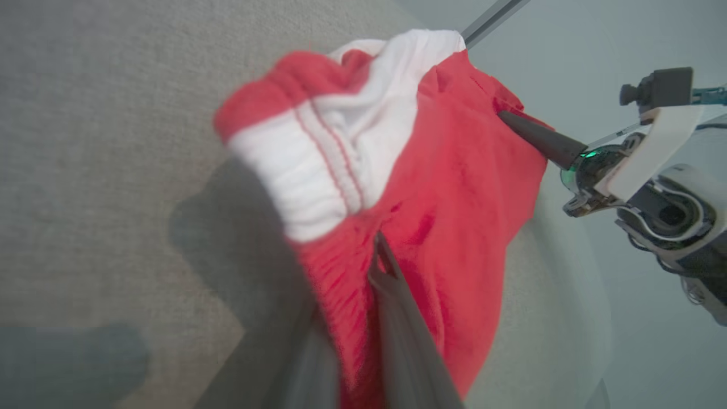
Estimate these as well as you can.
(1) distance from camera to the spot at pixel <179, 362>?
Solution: approximately 8.0 centimetres
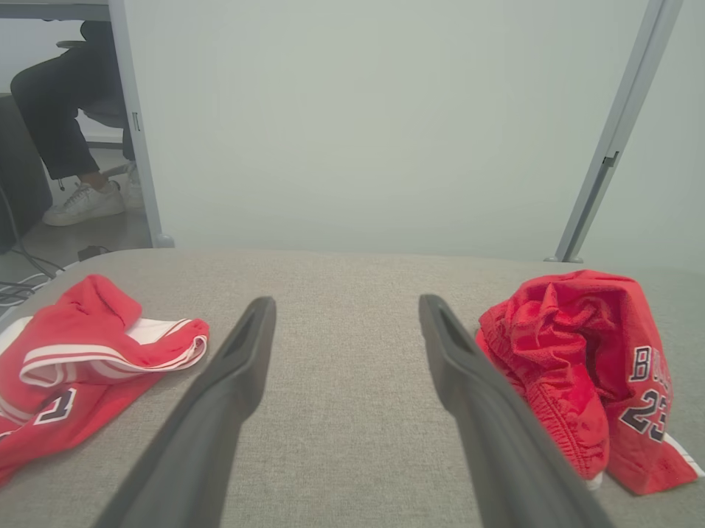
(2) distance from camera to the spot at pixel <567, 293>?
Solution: approximately 28.5 centimetres
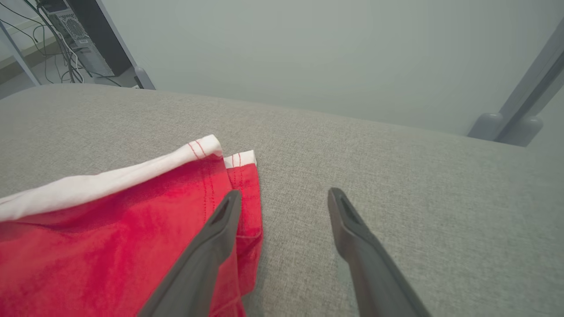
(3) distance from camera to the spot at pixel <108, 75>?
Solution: approximately 125.4 centimetres
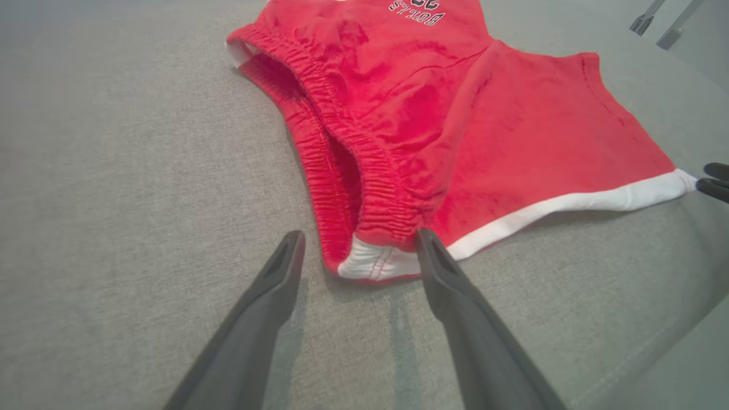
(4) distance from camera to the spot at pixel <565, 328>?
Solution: approximately 15.3 centimetres
